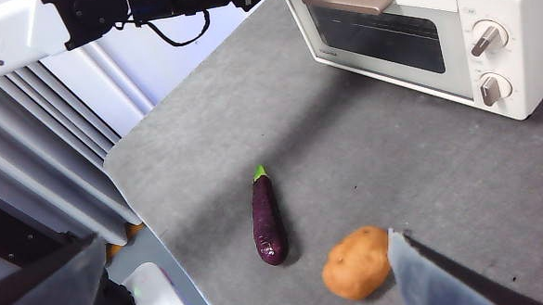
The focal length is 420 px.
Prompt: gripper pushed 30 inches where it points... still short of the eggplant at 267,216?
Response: No.

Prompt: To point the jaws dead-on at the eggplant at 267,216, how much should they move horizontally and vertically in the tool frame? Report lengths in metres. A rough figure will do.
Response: Shift 0.02 metres right and 0.21 metres down.

